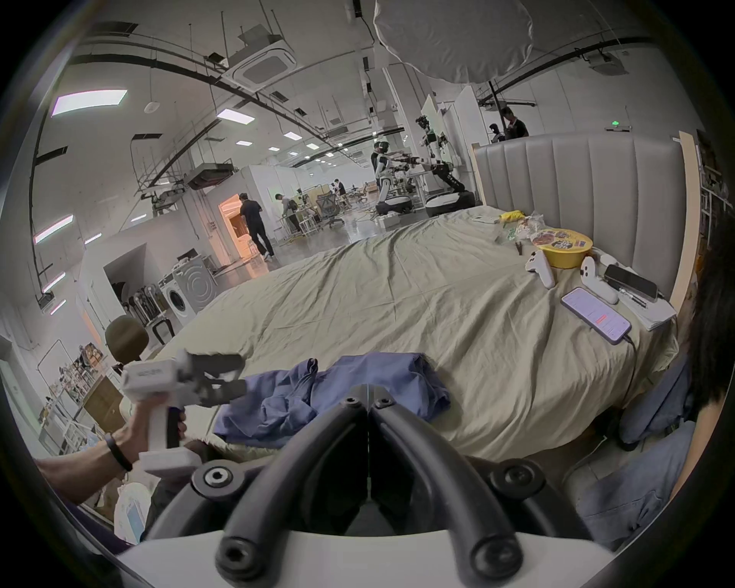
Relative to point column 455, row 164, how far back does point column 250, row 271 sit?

5.0 ft

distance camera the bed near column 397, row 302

1.8 ft

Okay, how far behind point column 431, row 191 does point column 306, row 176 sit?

6.1 ft

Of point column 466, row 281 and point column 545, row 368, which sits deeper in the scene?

Point column 466, row 281

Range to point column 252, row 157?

19.9 ft

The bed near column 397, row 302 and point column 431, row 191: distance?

16.8 ft

